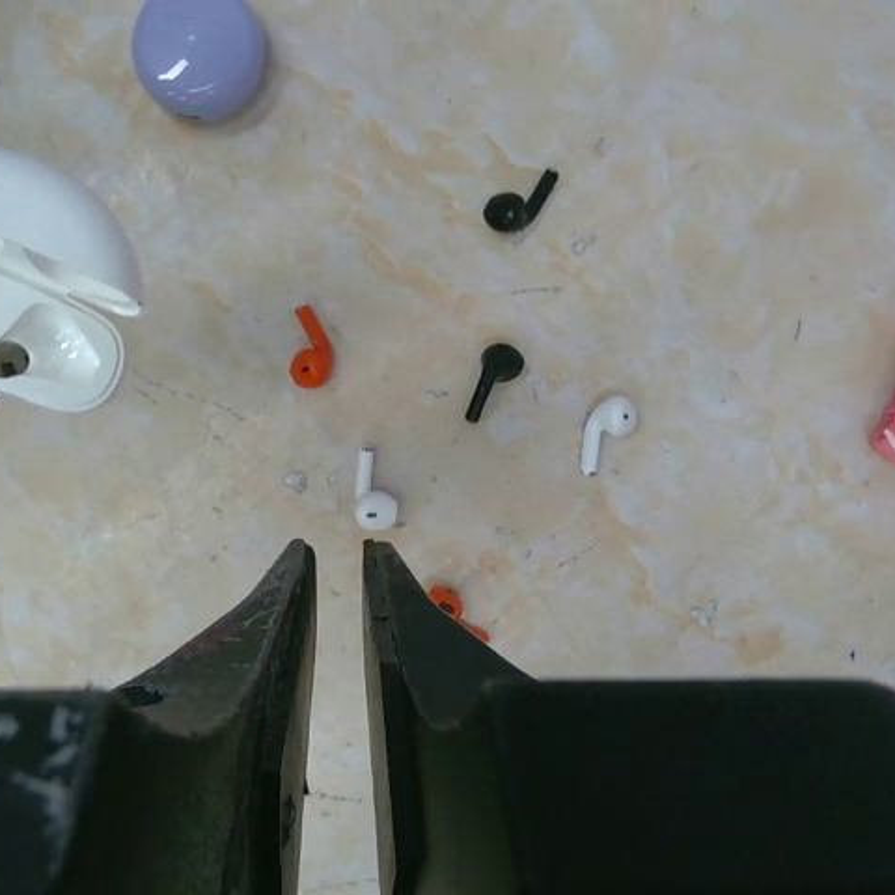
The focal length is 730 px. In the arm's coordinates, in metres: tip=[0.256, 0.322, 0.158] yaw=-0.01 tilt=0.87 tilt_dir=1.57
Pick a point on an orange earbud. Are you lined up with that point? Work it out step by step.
Orange earbud: pixel (314, 362)
Going straight down, the gripper lands at: (351, 502)
Error right in the picture ≈ -0.015 m
Error up in the picture ≈ 0.054 m
Picture right, in the arm's axes = (cos(yaw), sin(yaw)) = (cos(-0.01), sin(-0.01)) = (1.000, -0.010)
Picture up, in the arm's axes = (-sin(yaw), cos(yaw)) = (0.010, 1.000)
Move = error right × picture right + error up × picture up = -0.015 × (1.000, -0.010) + 0.054 × (0.010, 1.000) = (-0.014, 0.054) m
Goal = tip + move = (0.256, 0.322) + (-0.014, 0.054) = (0.242, 0.376) m
Length of the move = √((-0.014)² + 0.054²) = 0.056 m
Lined up (within 0.02 m)? 0.056 ≥ 0.02, so no
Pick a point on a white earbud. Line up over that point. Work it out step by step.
White earbud: pixel (616, 418)
Going straight down, the gripper lands at: (351, 502)
Error right in the picture ≈ 0.103 m
Error up in the picture ≈ 0.033 m
Picture right, in the arm's axes = (cos(yaw), sin(yaw)) = (cos(-0.01), sin(-0.01)) = (1.000, -0.010)
Picture up, in the arm's axes = (-sin(yaw), cos(yaw)) = (0.010, 1.000)
Move = error right × picture right + error up × picture up = 0.103 × (1.000, -0.010) + 0.033 × (0.010, 1.000) = (0.103, 0.032) m
Goal = tip + move = (0.256, 0.322) + (0.103, 0.032) = (0.359, 0.354) m
Length of the move = √(0.103² + 0.032²) = 0.108 m
Lined up before moving (within 0.02 m)? 0.108 ≥ 0.02, so no
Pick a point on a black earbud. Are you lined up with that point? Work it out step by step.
Black earbud: pixel (504, 213)
Going straight down, the gripper lands at: (351, 502)
Error right in the picture ≈ 0.058 m
Error up in the picture ≈ 0.111 m
Picture right, in the arm's axes = (cos(yaw), sin(yaw)) = (cos(-0.01), sin(-0.01)) = (1.000, -0.010)
Picture up, in the arm's axes = (-sin(yaw), cos(yaw)) = (0.010, 1.000)
Move = error right × picture right + error up × picture up = 0.058 × (1.000, -0.010) + 0.111 × (0.010, 1.000) = (0.059, 0.110) m
Goal = tip + move = (0.256, 0.322) + (0.059, 0.110) = (0.315, 0.432) m
Length of the move = √(0.059² + 0.110²) = 0.125 m
Lined up (within 0.02 m)? 0.125 ≥ 0.02, so no
